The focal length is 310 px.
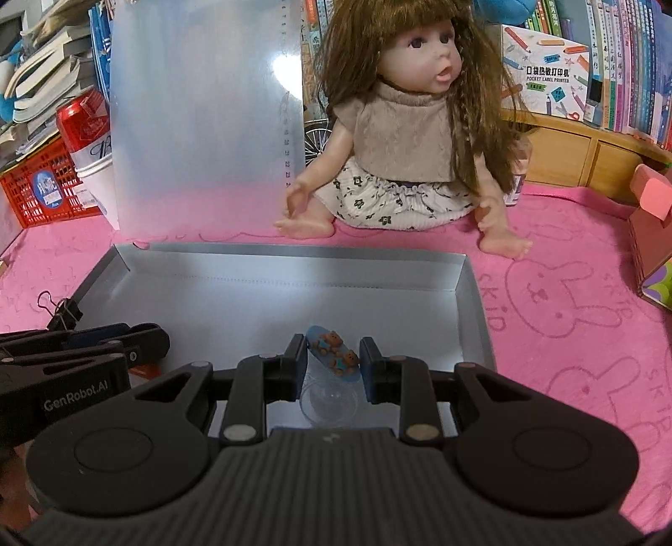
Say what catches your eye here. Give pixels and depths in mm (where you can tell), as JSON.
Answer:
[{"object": "tray", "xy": [293, 251], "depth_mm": 216}, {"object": "clear dome", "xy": [330, 403]}]

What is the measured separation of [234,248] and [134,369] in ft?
0.38

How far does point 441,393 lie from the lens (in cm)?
8.5

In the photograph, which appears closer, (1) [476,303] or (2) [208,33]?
(1) [476,303]

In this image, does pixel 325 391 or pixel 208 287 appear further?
pixel 208 287

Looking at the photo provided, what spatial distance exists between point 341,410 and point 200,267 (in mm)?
156

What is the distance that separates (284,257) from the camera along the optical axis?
0.716 feet

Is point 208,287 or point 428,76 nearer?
point 428,76

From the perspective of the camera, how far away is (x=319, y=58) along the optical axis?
25.5 centimetres

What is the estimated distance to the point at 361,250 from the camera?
21.0 centimetres

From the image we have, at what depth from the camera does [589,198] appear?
0.916 feet

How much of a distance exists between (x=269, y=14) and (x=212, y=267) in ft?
0.82

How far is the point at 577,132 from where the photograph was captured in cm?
25.2

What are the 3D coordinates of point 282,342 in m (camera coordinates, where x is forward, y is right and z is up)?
(0.191, -0.031, -0.047)

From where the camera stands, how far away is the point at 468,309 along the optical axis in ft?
0.58

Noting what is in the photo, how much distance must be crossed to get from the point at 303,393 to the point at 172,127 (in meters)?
0.28

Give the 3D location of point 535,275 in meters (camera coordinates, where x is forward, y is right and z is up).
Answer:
(0.216, 0.165, -0.007)

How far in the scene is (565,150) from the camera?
0.27 meters
